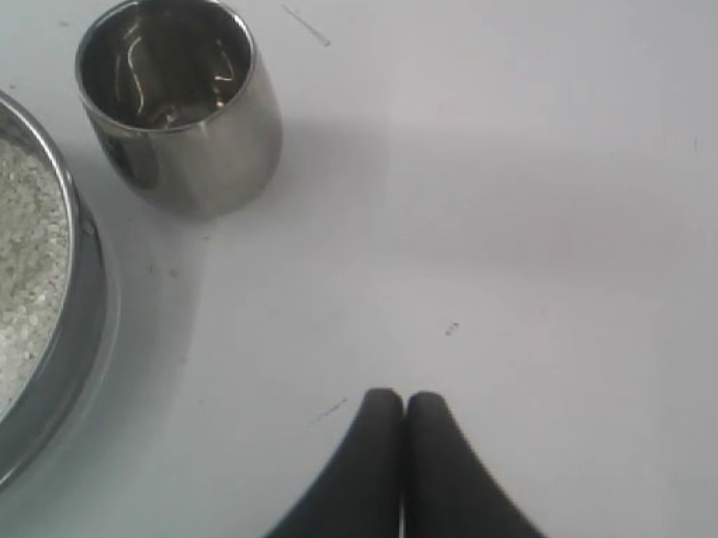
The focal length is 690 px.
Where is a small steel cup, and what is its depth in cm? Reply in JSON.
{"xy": [179, 99], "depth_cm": 34.7}
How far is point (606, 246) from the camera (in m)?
0.345
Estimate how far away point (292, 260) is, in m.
0.338
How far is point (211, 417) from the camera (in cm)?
30.3
